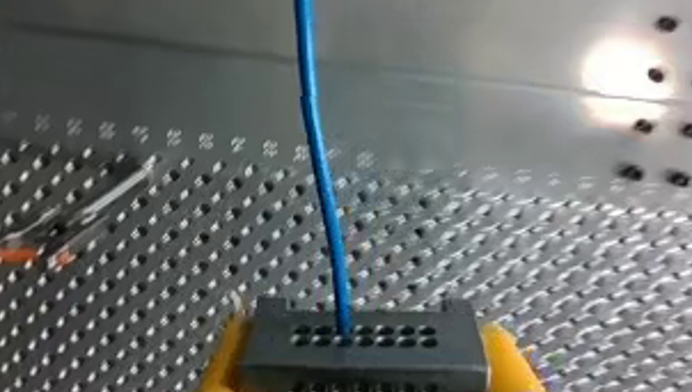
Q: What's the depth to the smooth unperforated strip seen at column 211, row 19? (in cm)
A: about 41.5 centimeters
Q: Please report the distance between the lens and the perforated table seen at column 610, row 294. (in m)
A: about 0.453 meters
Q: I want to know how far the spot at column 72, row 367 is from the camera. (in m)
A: about 0.473 meters
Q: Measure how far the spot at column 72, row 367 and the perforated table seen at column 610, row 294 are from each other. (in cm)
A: about 36.9 centimeters
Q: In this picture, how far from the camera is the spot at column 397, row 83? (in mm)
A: about 422 millimeters
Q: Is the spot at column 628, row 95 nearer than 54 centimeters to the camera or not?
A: yes
